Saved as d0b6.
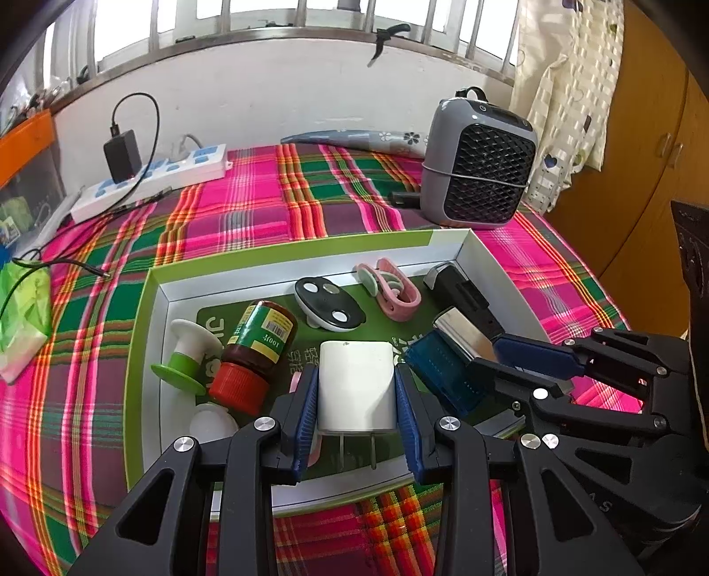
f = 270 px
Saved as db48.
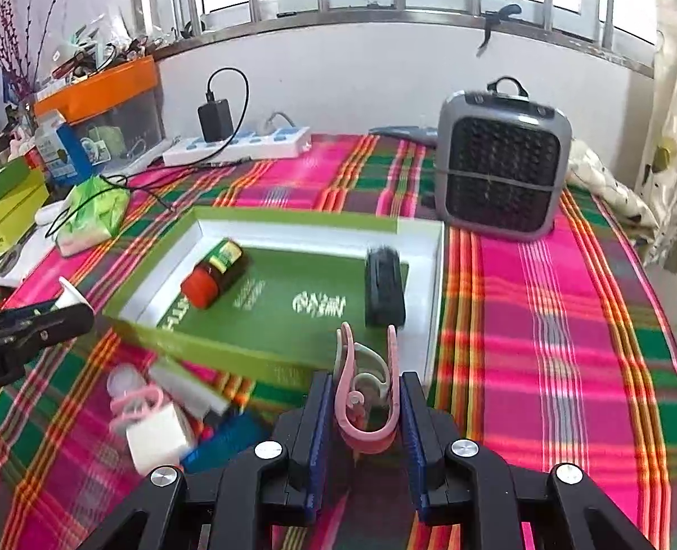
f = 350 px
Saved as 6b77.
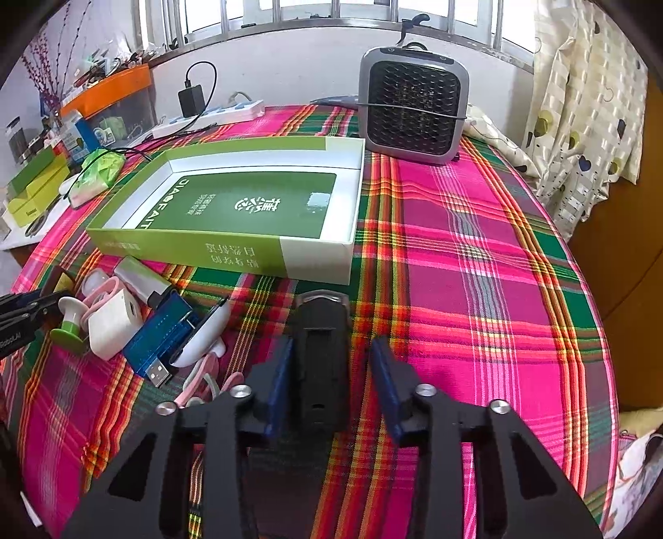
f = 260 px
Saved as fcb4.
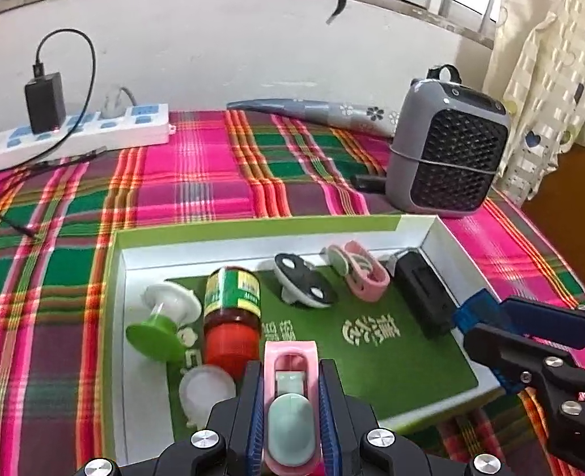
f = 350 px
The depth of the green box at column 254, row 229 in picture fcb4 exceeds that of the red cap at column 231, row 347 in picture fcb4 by 7 centimetres.
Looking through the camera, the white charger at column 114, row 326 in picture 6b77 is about 11 centimetres away.
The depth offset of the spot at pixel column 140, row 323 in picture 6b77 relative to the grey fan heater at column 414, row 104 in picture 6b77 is -7 centimetres.
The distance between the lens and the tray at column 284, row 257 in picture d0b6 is 17 centimetres.
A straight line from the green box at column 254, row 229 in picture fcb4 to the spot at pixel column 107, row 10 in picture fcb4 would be 47 centimetres long.
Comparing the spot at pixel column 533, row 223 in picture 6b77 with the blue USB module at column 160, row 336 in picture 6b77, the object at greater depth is the spot at pixel column 533, row 223 in picture 6b77.
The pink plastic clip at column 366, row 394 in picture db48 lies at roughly 11 centimetres from the camera.
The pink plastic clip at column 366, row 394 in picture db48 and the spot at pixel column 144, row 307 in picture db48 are 24 centimetres apart.
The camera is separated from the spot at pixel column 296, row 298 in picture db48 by 26 centimetres.
